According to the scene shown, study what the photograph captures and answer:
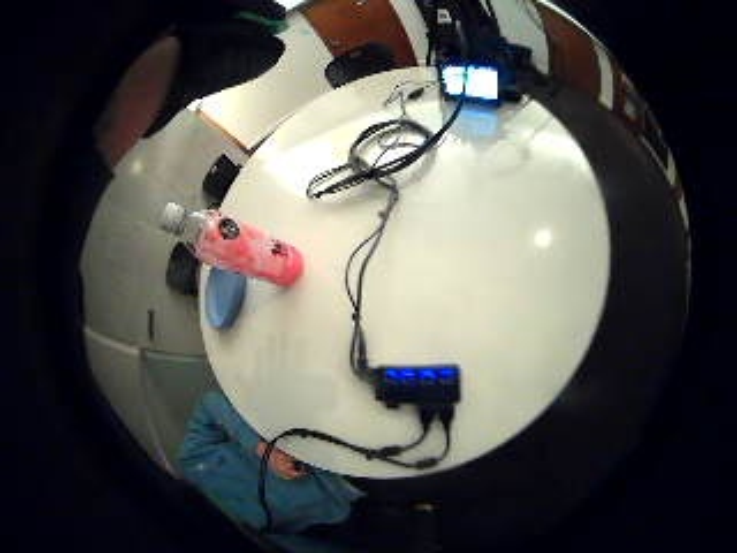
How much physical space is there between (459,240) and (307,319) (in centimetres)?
22.7

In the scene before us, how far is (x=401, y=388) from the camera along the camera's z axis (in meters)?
0.14

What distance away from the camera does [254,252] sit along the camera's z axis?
7.35 inches

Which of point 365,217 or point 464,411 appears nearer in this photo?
point 464,411

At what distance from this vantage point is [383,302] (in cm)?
20.1

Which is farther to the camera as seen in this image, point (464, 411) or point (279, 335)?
point (279, 335)

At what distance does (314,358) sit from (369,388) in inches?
3.43

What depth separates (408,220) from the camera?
0.724 feet

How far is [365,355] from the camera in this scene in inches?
7.00

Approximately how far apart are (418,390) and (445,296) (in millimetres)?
99

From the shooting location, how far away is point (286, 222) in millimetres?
327

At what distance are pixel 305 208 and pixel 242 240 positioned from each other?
16.8 cm

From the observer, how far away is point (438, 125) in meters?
0.25

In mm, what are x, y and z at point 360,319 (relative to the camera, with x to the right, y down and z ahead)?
(-16, 63, 201)

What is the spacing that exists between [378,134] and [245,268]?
0.34m

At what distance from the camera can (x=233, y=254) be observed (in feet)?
0.53

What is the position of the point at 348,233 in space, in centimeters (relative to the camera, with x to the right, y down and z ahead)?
(-3.7, -4.8, 25.2)

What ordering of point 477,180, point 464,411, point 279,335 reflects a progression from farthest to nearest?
point 279,335
point 477,180
point 464,411

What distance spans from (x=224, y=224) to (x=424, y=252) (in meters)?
0.23

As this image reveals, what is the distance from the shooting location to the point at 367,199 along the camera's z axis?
0.848 feet

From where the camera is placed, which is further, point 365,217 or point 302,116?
point 302,116

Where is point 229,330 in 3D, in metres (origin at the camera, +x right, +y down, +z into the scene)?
(-0.345, 0.153, 0.320)

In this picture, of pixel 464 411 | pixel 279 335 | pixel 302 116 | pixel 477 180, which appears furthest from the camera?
pixel 302 116
